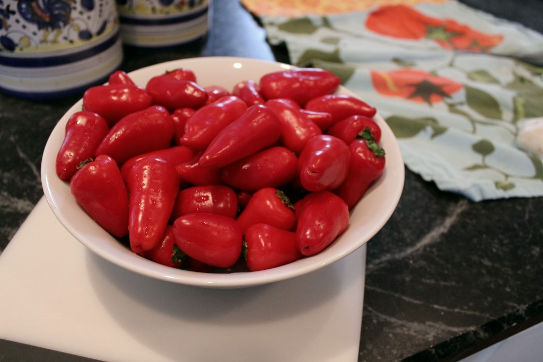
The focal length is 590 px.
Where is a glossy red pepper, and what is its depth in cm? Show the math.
Location: (150, 201)
Edge pixels: (142, 251), (157, 159)
Apparent span = sqrt((157 - 142)**2 + (251 - 159)**2) = 93 px
True span ~ 7.0 cm
Depth = focal length * true span / apparent span = 590 * 7.0 / 93 = 44.4 cm
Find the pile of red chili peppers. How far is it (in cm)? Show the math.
Location: (221, 166)
Edge pixels: (55, 166), (384, 163)
Apparent span = sqrt((384 - 55)**2 + (166 - 163)**2) = 329 px
True span ~ 26.3 cm
Depth = focal length * true span / apparent span = 590 * 26.3 / 329 = 47.2 cm
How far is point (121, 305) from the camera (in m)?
0.466
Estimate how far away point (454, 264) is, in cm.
54.1
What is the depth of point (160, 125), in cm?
48.6
